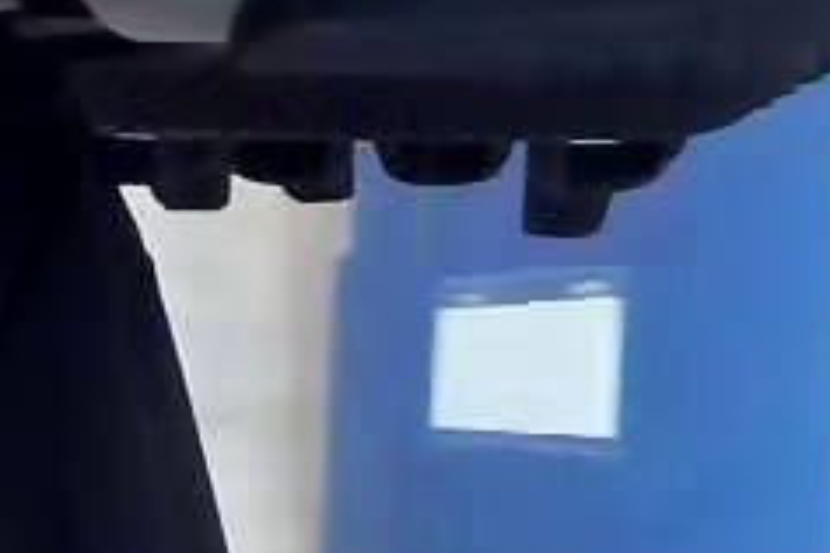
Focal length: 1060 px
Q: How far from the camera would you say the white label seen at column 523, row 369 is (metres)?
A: 0.321
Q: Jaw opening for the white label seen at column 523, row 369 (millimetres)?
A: 40
